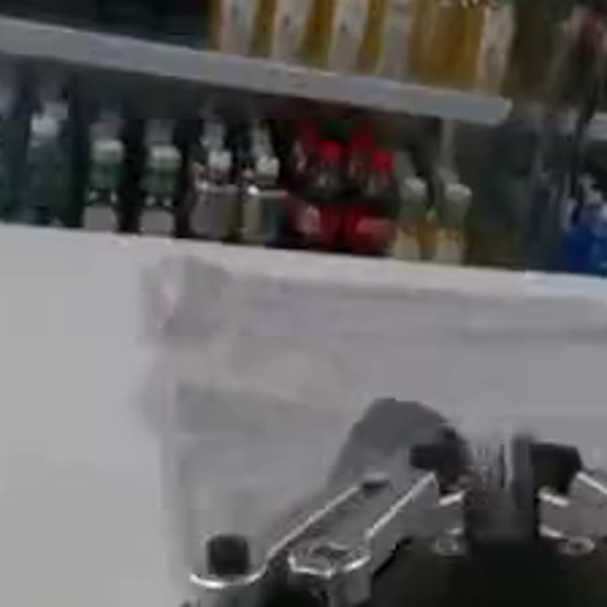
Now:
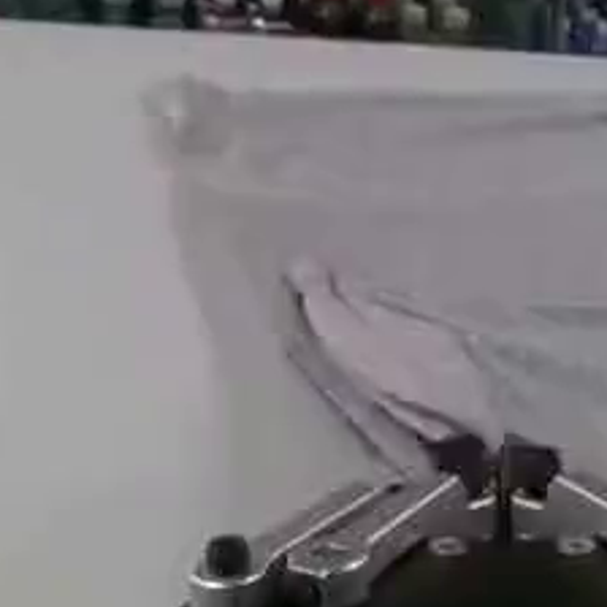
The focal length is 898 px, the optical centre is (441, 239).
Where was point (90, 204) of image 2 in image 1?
out of view
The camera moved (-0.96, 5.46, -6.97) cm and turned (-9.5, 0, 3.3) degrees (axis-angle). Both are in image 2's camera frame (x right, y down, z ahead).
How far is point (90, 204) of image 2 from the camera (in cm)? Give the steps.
Match in image 1: out of view, so can't triangulate
Depth: about 36.9 cm
